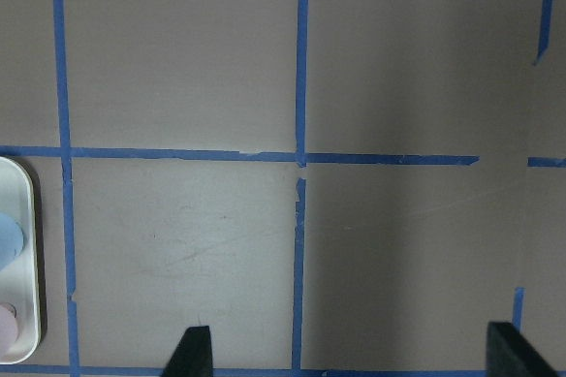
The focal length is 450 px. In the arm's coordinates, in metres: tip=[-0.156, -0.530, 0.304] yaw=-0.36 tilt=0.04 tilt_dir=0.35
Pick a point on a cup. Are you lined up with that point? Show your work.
Cup: pixel (11, 234)
Where the gripper would land: (317, 201)
Offset right in the image ≈ -0.307 m
Offset up in the image ≈ -0.024 m
Image right, in the arm's axes = (cos(yaw), sin(yaw)) = (cos(-0.36), sin(-0.36)) = (0.936, -0.352)
Image up, in the arm's axes = (-sin(yaw), cos(yaw)) = (0.352, 0.936)
Move = offset right * image right + offset up * image up = -0.307 * (0.936, -0.352) + (-0.024) * (0.352, 0.936) = (-0.296, 0.086) m
New position = tip + move = (-0.156, -0.530) + (-0.296, 0.086) = (-0.452, -0.444) m
Length of the move = sqrt((-0.296)^2 + 0.086^2) = 0.308 m
Lined up (within 0.02 m)? 0.308 >= 0.02, so no
